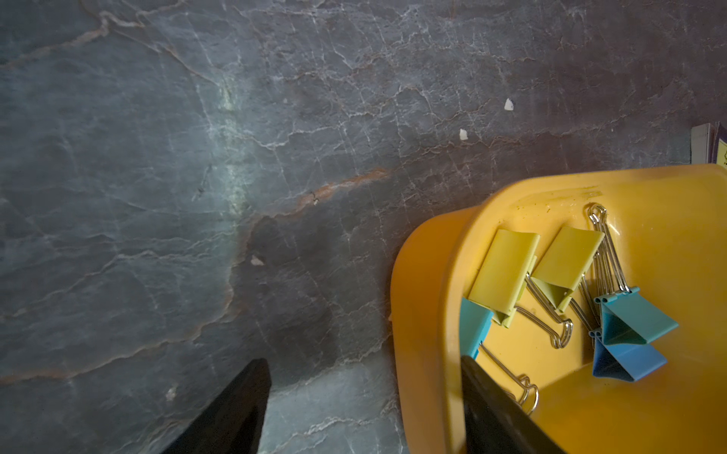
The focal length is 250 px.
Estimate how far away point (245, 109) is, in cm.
12.2
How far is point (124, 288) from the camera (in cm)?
10.4
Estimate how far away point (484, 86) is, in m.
0.18
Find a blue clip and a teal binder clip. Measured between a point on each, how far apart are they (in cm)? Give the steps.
Blue clip: pixel (475, 316), depth ≈ 13.6 cm
Teal binder clip: pixel (634, 322), depth ≈ 17.6 cm
Gap in the image plane ≈ 13.0 cm
Depth gap = 17.6 − 13.6 = 4.0 cm
Total distance = √(gap in the image plane² + depth gap²) = √(13.0² + 4.0²) = 13.6 cm
